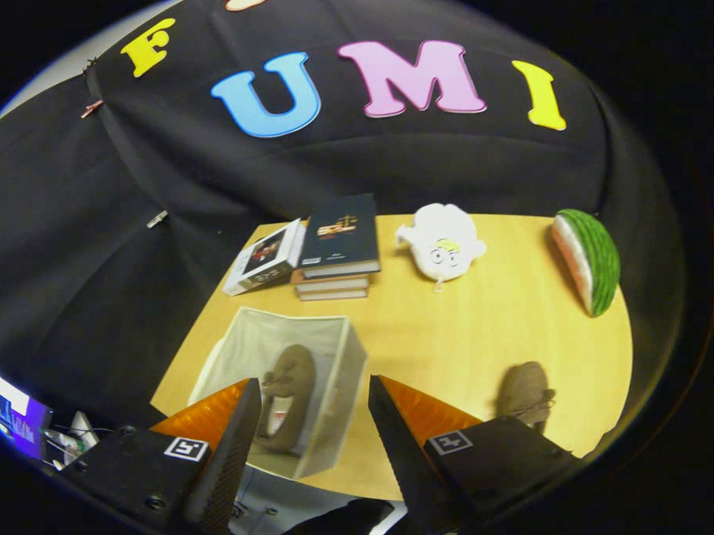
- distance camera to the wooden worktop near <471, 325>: 45.5cm
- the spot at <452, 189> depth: 74.9cm
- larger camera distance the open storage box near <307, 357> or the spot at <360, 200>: the spot at <360, 200>
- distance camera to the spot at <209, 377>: 31.6cm
